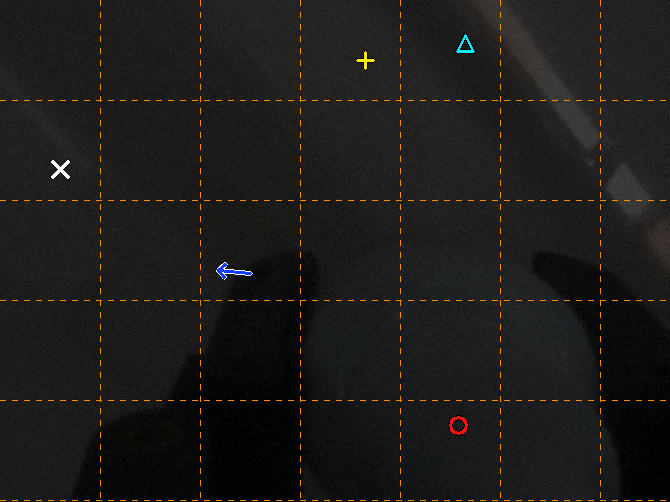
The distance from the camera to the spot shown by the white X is 14 centimeters.
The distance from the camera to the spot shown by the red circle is 6 centimeters.
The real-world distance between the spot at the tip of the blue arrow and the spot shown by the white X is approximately 3 centimeters.
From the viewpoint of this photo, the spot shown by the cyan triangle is 13 centimeters away.
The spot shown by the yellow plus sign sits 14 centimeters from the camera.
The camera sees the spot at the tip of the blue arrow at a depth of 14 centimeters.
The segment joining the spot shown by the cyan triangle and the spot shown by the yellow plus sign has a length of 2 centimeters.
